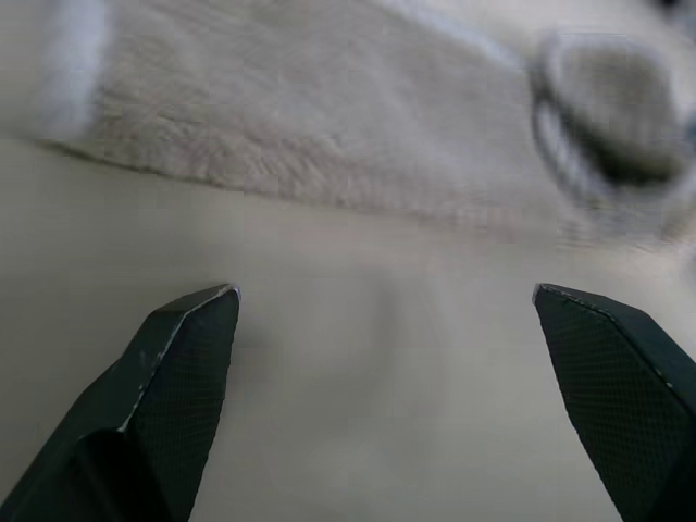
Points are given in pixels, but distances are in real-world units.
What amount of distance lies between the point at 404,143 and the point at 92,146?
9.7 centimetres

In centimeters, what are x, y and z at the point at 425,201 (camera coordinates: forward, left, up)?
(14.7, -2.7, 2.1)

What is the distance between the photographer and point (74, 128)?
3.76 inches

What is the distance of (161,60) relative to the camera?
11.2 cm

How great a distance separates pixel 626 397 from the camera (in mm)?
67

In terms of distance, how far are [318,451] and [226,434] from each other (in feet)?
0.07

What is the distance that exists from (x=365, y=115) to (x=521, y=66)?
133mm

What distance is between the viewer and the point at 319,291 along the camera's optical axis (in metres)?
0.12

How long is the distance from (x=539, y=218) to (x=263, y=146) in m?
0.12

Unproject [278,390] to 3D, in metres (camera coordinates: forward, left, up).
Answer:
(0.096, 0.015, -0.029)

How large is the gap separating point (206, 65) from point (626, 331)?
0.12 meters

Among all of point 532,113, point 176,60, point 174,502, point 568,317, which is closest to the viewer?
point 174,502

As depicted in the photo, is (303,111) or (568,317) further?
(303,111)

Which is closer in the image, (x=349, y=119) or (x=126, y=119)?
(x=126, y=119)

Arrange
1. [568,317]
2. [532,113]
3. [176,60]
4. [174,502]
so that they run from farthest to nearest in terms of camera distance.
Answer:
[532,113]
[176,60]
[568,317]
[174,502]

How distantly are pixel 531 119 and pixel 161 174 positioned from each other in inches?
7.11

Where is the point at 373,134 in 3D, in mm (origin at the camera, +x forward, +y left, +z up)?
(146, -9, 44)

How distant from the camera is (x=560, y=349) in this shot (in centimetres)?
8.9

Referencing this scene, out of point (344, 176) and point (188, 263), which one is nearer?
point (188, 263)

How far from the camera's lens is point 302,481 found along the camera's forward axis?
3.48 inches

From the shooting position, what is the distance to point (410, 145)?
0.506ft

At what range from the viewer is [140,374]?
6.2cm

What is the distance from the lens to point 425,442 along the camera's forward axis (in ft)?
0.36
